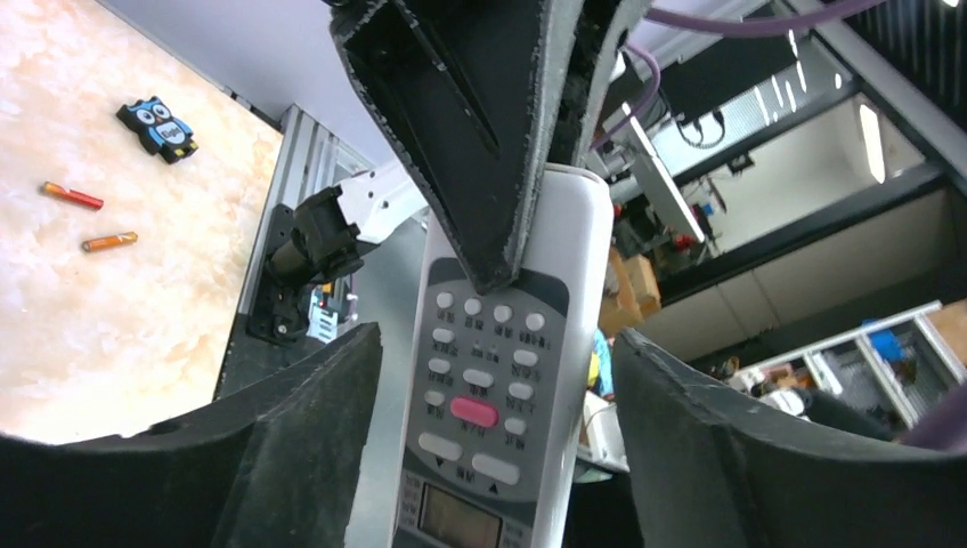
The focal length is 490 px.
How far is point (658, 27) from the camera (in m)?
0.737
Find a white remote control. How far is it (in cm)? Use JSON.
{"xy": [502, 343], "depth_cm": 13.3}
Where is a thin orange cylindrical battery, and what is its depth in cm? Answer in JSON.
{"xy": [51, 188], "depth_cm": 43.4}
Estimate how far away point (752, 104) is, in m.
4.279
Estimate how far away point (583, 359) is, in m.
0.130
